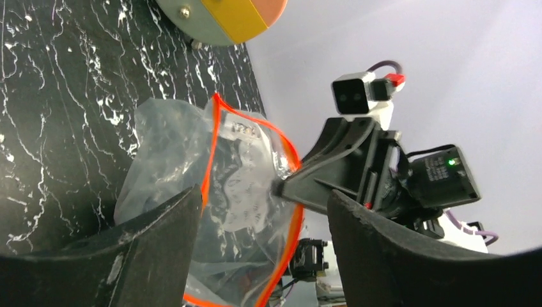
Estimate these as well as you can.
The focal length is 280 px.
**Would you say the bag at (215, 147) is left or right of the gripper?
A: left B: right**
A

**How far must the jaws travel forward to reach the level of the bag at (215, 147)?
A: 12 centimeters B: 6 centimeters**
B

